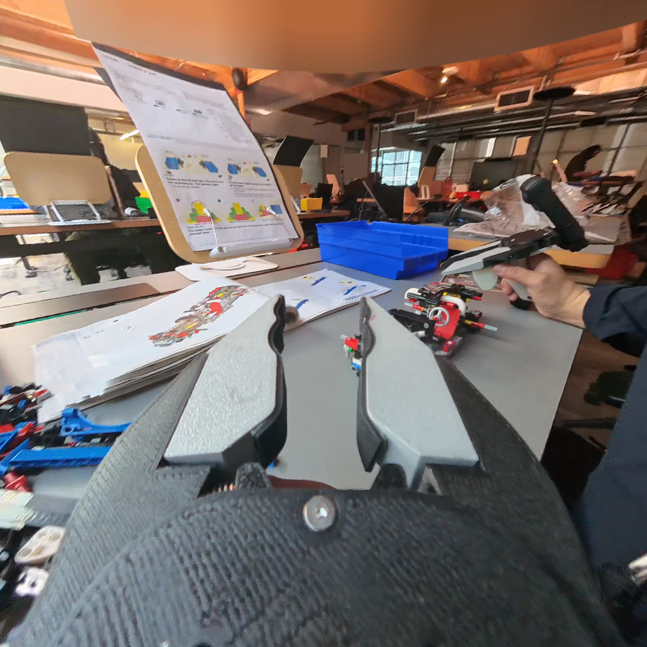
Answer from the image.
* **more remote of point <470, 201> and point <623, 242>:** Point <470, 201>
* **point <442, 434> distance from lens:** 2.7 inches
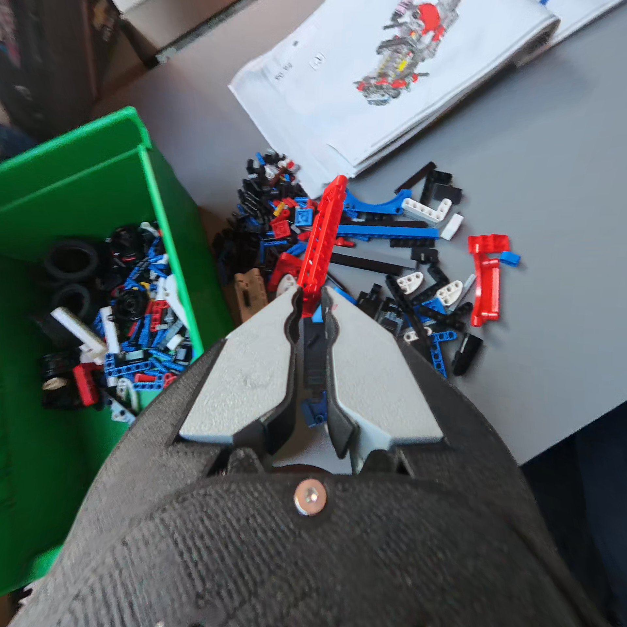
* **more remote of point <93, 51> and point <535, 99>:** Point <93, 51>
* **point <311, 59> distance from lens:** 11.5 inches
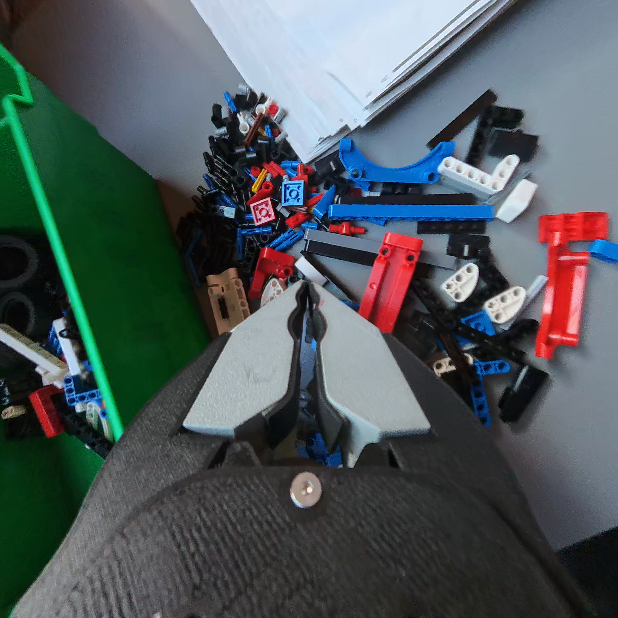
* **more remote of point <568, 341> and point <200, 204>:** Point <200, 204>
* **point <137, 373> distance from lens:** 4.7 inches
